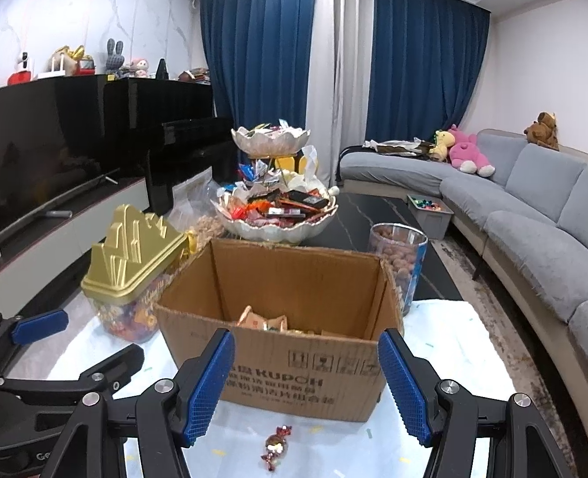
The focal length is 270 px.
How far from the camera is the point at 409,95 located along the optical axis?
7.301 feet

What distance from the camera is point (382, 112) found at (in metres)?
2.345

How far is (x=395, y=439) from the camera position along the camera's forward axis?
231 millimetres

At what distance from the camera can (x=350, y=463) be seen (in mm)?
210

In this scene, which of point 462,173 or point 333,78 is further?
point 333,78

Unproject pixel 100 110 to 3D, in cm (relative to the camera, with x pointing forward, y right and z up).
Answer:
(128.2, -126.1, 86.1)

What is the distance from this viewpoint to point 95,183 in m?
1.371

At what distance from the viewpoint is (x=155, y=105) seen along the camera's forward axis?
66.28 inches

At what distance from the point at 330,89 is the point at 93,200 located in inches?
84.19

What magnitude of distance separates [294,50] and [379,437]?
282.6 cm

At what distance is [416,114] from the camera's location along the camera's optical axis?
2.279 m

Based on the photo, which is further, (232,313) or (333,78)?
(333,78)

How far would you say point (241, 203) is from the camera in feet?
1.998

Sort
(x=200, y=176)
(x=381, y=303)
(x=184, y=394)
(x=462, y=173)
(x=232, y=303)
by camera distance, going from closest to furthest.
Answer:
(x=184, y=394)
(x=381, y=303)
(x=232, y=303)
(x=200, y=176)
(x=462, y=173)

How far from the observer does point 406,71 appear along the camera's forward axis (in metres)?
2.117

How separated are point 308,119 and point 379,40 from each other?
3.669 ft

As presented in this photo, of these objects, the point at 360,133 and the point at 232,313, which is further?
the point at 360,133

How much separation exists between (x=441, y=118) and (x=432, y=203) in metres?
1.205

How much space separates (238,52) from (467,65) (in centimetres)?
231.8

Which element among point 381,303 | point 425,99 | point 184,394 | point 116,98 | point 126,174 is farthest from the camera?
point 425,99

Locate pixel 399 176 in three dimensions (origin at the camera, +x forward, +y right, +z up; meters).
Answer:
(1.773, 0.735, 0.449)

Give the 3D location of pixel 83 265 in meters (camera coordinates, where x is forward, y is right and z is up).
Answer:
(1.087, -1.094, -0.111)

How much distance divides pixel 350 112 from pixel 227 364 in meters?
2.705
